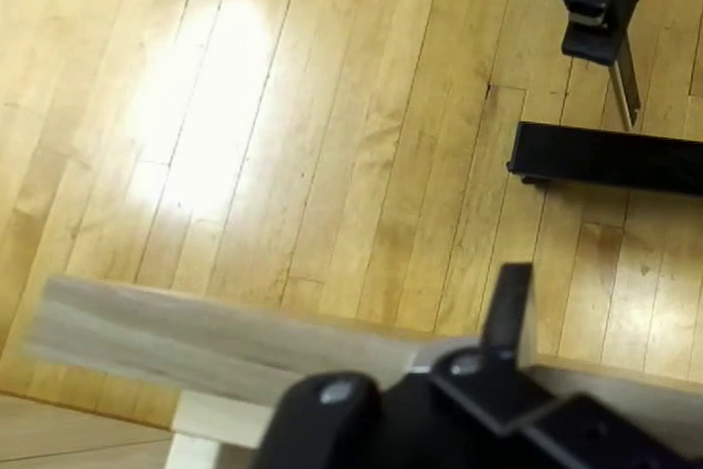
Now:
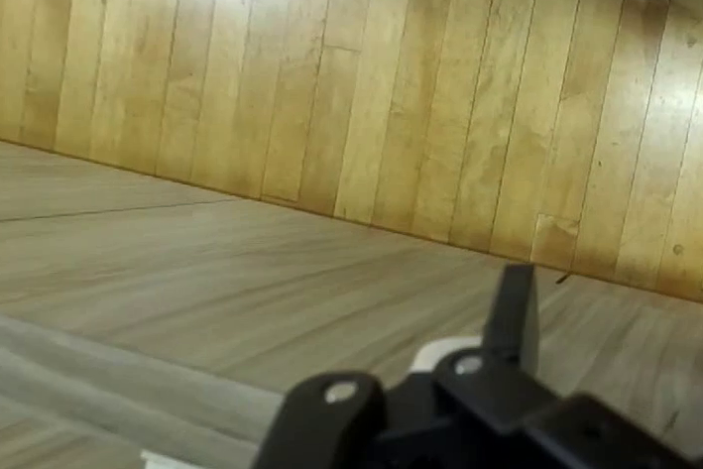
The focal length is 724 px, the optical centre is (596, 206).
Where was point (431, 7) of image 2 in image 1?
[397, 240]
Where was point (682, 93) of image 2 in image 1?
[638, 319]
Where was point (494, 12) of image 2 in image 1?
[457, 244]
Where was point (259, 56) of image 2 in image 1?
[222, 287]
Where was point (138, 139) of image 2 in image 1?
[84, 373]
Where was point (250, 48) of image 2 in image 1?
[214, 280]
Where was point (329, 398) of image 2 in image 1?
on the gripper
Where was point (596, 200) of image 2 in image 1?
hidden
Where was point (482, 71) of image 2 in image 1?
[444, 300]
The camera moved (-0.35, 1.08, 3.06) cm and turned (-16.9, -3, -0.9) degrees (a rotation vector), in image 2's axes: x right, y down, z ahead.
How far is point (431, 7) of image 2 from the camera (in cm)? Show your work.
In image 1: (397, 240)
Lens distortion: small
Corrected for the turn = (397, 240) rotated by (16.9, 3, 0.9) degrees = (433, 21)
Disparity in y = 21 - 7 = 14 px
Pixels from centre = 21 - 206 = -185 px
Depth = (focal length · move down - pixels from centre · move ahead) / disparity = (724 · 1.08 - (-185) · 3.06) / 14 = (781.92 - (-566.1)) / 14 = 1348.02 / 14 = 96.3 cm
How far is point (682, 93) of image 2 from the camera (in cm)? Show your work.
In image 1: (638, 319)
Lens distortion: small
Corrected for the turn = (638, 319) rotated by (16.9, 3, 0.9) degrees = (676, 105)
Disparity in y = 105 - 93 = 12 px
Pixels from centre = 105 - 206 = -101 px
Depth = (focal length · move down - pixels from centre · move ahead) / disparity = (724 · 1.08 - (-101) · 3.06) / 12 = (781.92 - (-309.06)) / 12 = 1090.98 / 12 = 90.9 cm
